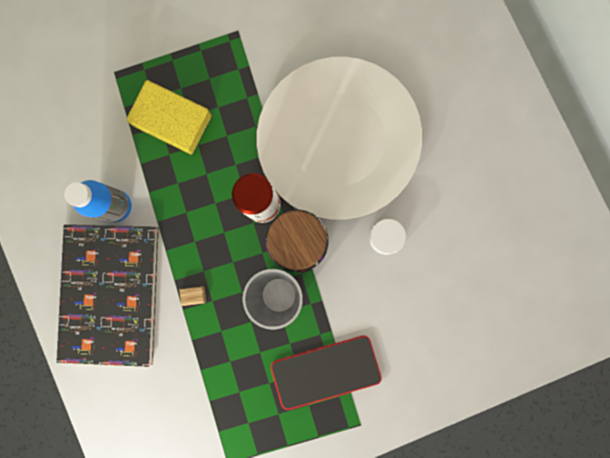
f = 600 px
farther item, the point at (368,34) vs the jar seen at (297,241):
the point at (368,34)
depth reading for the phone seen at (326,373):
0.851 metres
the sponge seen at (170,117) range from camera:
0.852 metres
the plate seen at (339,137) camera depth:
0.877 metres
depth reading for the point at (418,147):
0.857 metres
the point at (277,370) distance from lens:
0.853 metres
